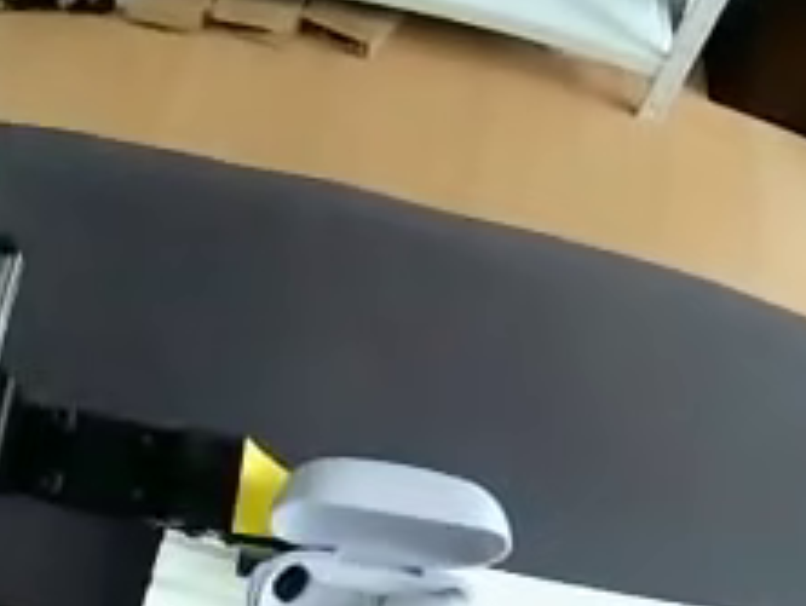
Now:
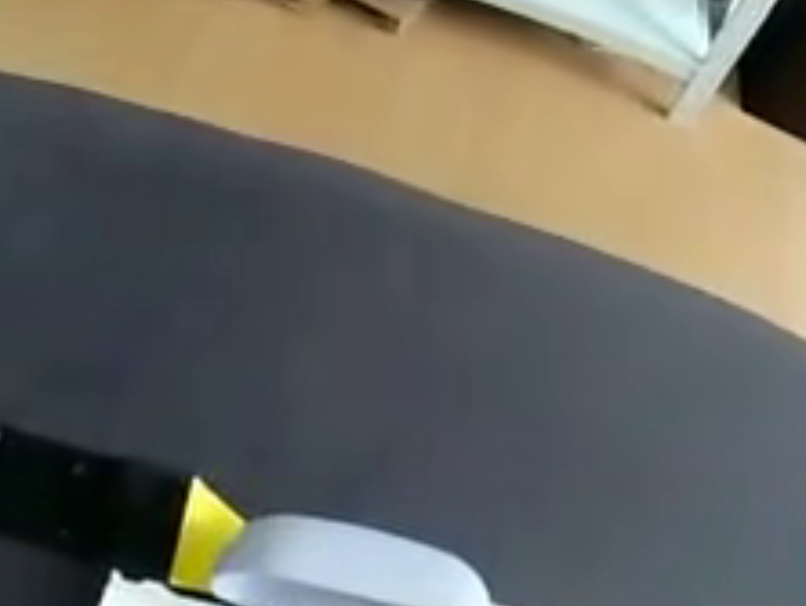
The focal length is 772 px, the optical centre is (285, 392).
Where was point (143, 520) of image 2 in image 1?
[202, 481]
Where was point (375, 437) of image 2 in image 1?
[386, 429]
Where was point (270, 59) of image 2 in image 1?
[247, 93]
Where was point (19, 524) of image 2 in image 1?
[98, 493]
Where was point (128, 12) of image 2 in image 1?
[106, 57]
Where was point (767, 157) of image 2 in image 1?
[739, 144]
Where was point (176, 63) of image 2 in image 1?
[155, 104]
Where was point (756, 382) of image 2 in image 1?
[736, 350]
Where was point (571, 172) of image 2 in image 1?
[549, 177]
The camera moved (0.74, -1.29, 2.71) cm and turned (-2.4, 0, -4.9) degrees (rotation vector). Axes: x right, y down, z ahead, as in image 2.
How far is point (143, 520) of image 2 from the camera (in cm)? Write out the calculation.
Same point in image 1: (202, 481)
Lens distortion: small
Corrected for the turn = (202, 481) rotated by (2.4, 0, 4.9) degrees = (196, 441)
Disparity in y = 441 - 520 = -79 px
Pixels from centre = 441 - 392 = 49 px
Depth = (focal length * move down - pixels from centre * move ahead) / disparity = (772 * (-1.29) - 49 * 2.71) / (-79) = (-995.88 - 132.79) / (-79) = -1128.67 / (-79) = 14.3 cm
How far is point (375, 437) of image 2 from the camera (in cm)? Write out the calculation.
Same point in image 1: (386, 429)
Lens distortion: small
Corrected for the turn = (386, 429) rotated by (2.4, 0, 4.9) degrees = (384, 405)
Disparity in y = 405 - 437 = -32 px
Pixels from centre = 405 - 392 = 13 px
Depth = (focal length * move down - pixels from centre * move ahead) / disparity = (772 * (-1.29) - 13 * 2.71) / (-32) = (-995.88 - 35.23) / (-32) = -1031.11 / (-32) = 32.2 cm
